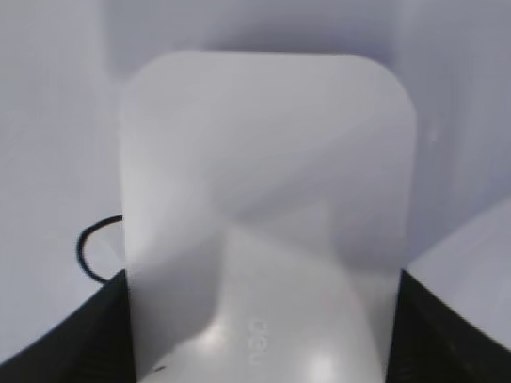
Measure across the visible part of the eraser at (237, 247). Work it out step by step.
True size ≈ 6.2 cm
Edges: (125, 247), (402, 247)
Size in pixels = 402 - 125 = 277 px
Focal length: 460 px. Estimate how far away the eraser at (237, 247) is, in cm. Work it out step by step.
Depth = focal length · true size / size in pixels = 460 · 6.2 / 277 = 10.3 cm
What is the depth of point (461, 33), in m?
0.118
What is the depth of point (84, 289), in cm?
14.6
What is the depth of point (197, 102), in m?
0.095
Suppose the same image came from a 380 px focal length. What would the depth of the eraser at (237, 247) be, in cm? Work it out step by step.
Depth = focal length · true size / size in pixels = 380 · 6.2 / 277 = 8.5 cm
